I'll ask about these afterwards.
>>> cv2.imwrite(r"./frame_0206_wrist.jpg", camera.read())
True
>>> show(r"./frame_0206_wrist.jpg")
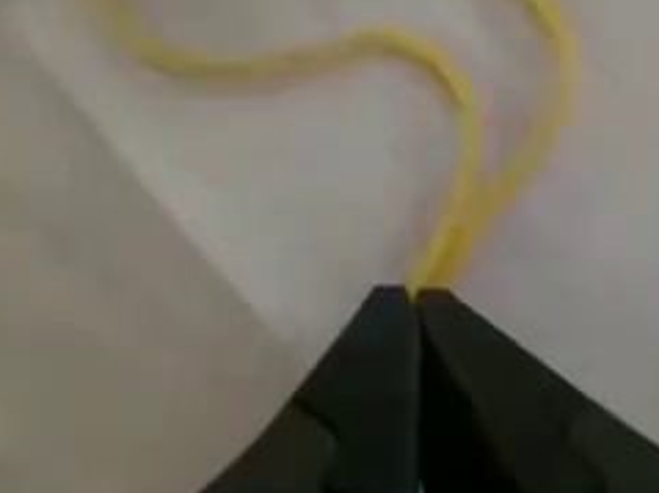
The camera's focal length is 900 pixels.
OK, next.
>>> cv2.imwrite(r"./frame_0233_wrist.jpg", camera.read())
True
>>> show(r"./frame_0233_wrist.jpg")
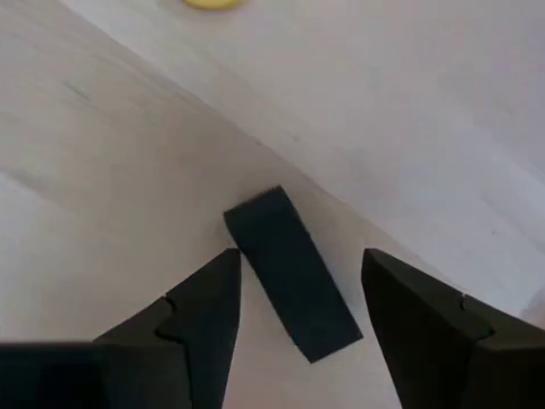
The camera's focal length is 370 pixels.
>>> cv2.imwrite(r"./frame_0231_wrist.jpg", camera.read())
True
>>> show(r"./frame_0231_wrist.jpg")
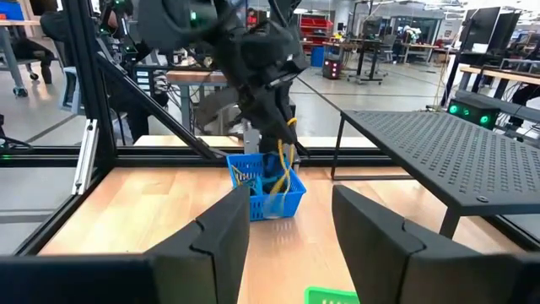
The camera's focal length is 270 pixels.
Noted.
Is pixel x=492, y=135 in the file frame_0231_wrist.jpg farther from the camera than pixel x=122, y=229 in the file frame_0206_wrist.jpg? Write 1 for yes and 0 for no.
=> 1
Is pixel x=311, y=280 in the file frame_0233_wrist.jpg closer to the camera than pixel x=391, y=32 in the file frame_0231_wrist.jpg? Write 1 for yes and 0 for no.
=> 1
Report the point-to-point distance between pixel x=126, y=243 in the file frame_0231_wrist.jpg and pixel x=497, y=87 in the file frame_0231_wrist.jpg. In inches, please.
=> roughly 162.2 inches
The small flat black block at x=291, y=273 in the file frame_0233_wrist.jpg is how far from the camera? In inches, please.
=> roughly 4.5 inches
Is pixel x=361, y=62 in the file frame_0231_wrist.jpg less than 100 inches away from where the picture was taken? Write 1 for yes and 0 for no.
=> 0
